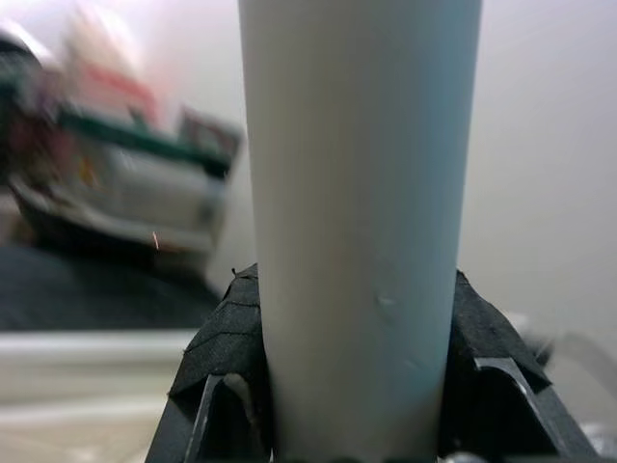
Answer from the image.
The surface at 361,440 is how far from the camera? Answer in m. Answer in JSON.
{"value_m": 0.062}
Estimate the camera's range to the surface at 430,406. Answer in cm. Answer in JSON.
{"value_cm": 6.4}
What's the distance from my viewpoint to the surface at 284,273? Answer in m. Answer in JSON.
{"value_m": 0.058}
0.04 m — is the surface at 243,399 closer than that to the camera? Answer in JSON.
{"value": false}
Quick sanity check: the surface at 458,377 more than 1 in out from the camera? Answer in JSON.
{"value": true}
